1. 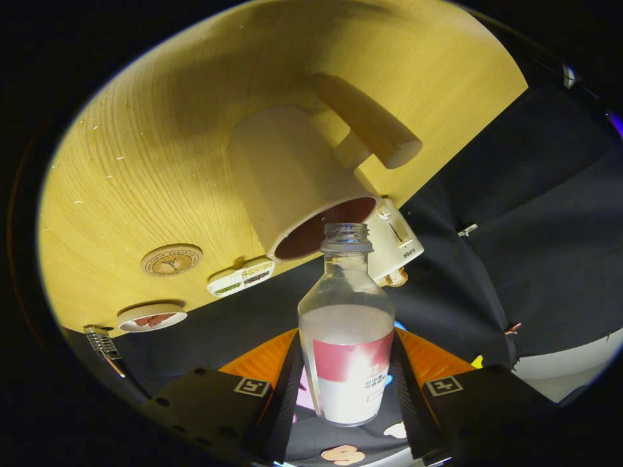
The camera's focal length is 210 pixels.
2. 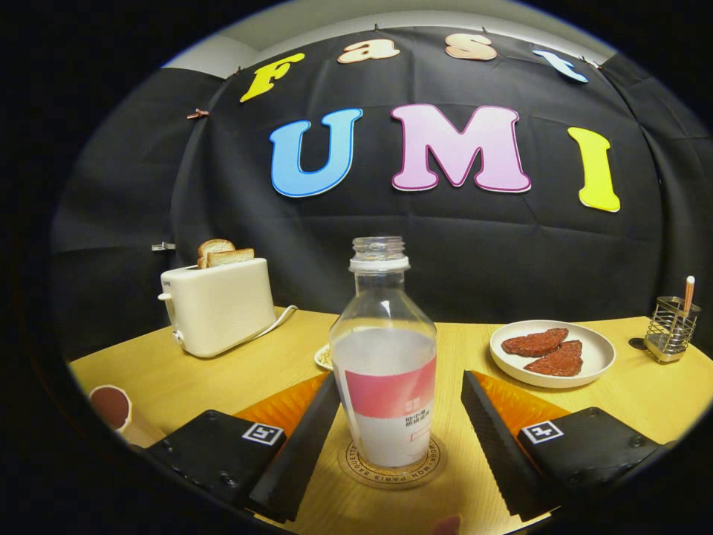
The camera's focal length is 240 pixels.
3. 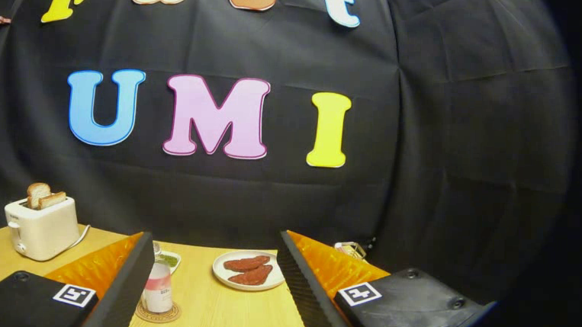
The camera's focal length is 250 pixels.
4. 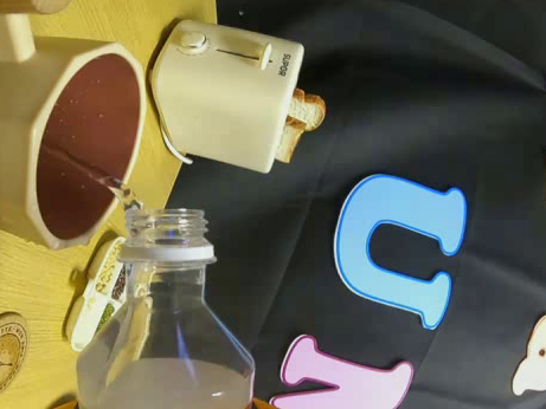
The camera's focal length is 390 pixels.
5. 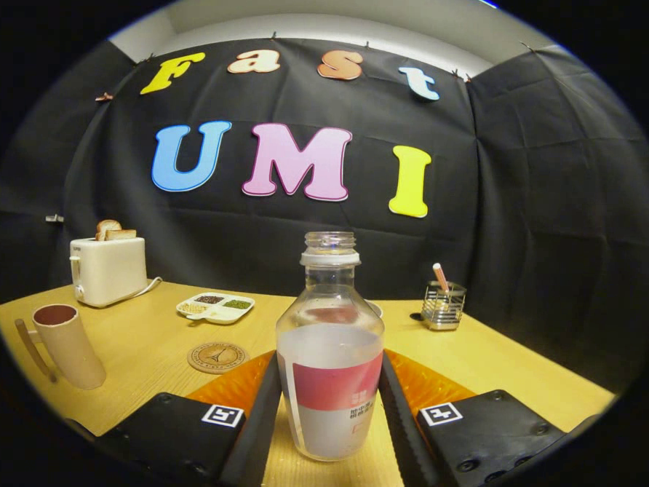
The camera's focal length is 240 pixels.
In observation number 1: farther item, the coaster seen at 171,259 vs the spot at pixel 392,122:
coaster seen at 171,259
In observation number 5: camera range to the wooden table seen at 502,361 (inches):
10.3
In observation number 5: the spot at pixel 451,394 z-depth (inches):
2.9
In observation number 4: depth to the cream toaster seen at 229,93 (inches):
16.6
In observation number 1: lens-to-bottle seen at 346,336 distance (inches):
3.7
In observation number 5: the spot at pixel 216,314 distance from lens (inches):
15.5
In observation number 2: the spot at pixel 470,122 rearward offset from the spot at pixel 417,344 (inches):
14.5
